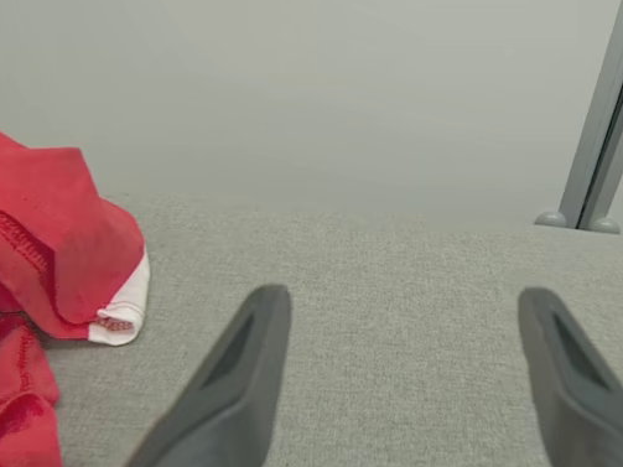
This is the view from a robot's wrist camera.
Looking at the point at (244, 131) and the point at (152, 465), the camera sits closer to the point at (152, 465).
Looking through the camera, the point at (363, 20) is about 0.658 m away.
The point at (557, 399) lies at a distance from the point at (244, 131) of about 0.689 m.
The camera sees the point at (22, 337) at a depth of 0.270 m.
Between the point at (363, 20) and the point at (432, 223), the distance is 0.324 m.
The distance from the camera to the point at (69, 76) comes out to 0.743 m.
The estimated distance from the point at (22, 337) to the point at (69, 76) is 0.544 m.
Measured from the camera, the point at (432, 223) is 0.422 m away.
